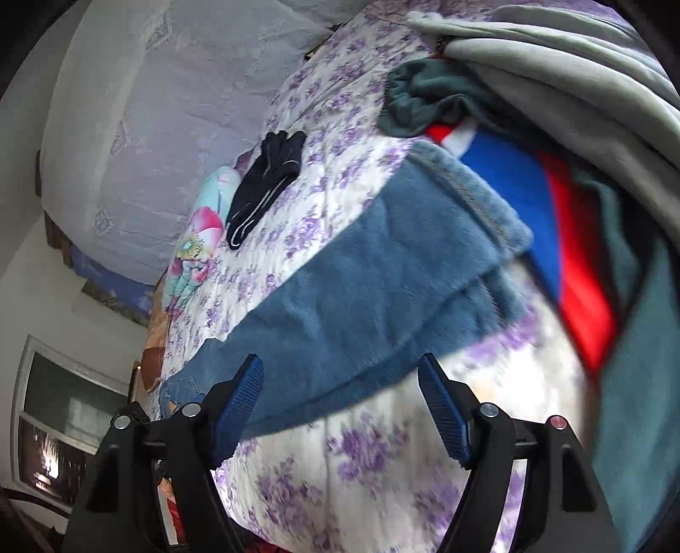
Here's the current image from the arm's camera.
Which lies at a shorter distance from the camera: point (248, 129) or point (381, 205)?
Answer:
point (381, 205)
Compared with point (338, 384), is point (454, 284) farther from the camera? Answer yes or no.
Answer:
no
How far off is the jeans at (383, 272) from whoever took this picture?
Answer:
0.159 m
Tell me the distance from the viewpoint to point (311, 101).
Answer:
0.516 m
